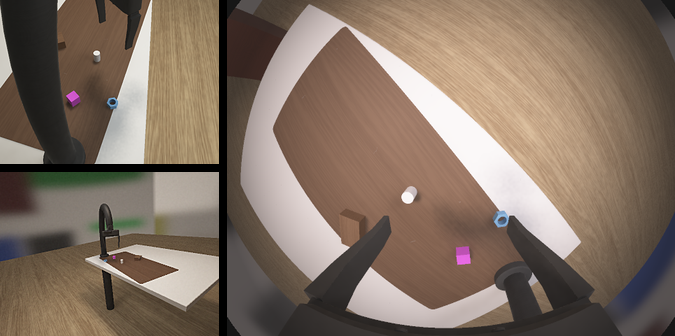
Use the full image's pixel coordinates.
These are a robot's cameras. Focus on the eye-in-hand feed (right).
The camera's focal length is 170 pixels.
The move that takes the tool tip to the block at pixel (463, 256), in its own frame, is 1.0 inches to the right, 5.4 inches down and 4.4 inches forward.
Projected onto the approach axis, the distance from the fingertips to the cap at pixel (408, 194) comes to 4.4 inches.
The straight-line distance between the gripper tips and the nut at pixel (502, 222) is 7.1 inches.
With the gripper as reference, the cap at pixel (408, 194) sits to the left.
